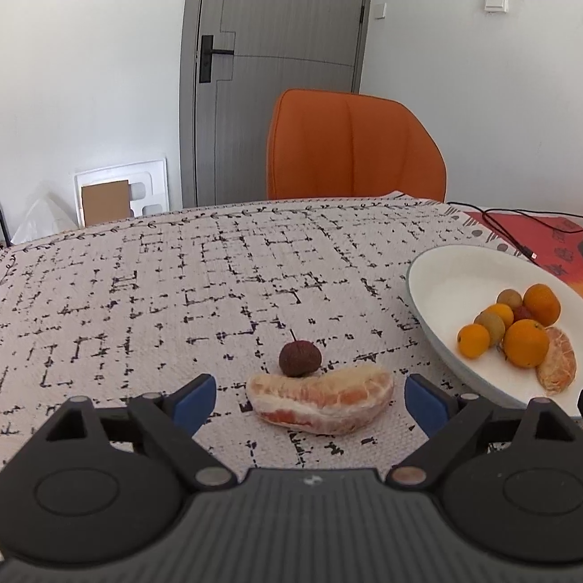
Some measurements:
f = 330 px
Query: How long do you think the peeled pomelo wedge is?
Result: Approximately 0.080 m.
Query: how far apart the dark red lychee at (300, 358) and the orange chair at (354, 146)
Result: Roughly 0.673 m.
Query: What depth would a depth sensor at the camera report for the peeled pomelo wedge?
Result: Maybe 0.172 m.
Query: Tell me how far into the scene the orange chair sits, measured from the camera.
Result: Close to 0.731 m.
